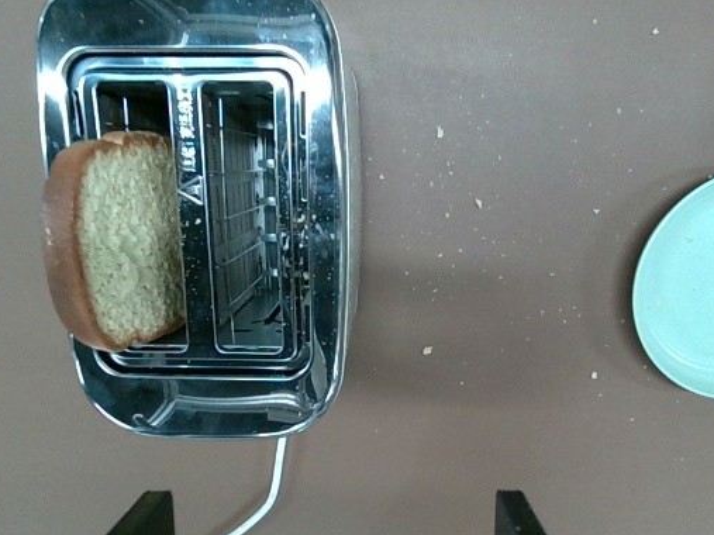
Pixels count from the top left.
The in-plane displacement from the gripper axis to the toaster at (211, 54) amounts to 0.065 meters to the left and 0.167 meters up.
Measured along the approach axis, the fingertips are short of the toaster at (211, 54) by 0.106 meters.
